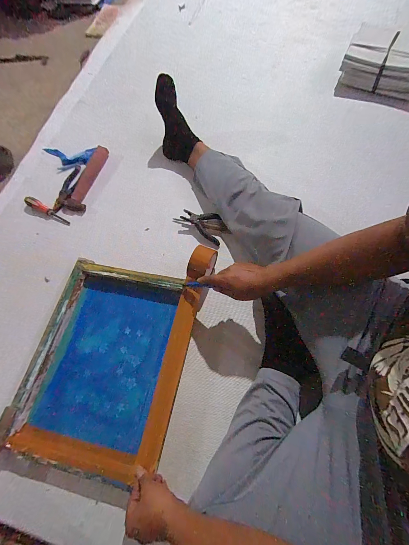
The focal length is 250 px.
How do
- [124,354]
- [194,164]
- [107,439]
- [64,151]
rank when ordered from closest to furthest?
1. [107,439]
2. [124,354]
3. [194,164]
4. [64,151]

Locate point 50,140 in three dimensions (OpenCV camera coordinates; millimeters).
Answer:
(-637, -543, 1012)

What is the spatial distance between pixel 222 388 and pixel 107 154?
0.815 m

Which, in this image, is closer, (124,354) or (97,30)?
(124,354)

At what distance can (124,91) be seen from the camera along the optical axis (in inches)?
41.84

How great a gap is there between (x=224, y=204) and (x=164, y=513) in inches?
26.27

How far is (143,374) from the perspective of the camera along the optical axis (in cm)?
60.4

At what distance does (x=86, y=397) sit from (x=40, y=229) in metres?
0.503

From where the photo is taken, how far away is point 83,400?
0.572 meters

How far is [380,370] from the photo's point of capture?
1.207 ft

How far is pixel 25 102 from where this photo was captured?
1.042m

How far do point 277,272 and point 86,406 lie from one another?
528mm

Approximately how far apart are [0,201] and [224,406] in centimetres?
83.8

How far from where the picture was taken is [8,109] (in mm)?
1029

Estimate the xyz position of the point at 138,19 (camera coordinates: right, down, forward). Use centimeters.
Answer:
(-33.8, -129.1, 124.8)

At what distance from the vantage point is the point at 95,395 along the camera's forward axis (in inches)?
22.89

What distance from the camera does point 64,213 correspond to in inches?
29.82

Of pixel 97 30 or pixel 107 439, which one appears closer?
pixel 107 439

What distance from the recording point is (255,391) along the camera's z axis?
0.510m

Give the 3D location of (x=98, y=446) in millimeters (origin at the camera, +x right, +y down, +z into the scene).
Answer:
(-229, 374, 527)

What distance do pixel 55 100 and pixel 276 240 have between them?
3.816 feet

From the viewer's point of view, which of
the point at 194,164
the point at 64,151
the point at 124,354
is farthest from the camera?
the point at 64,151
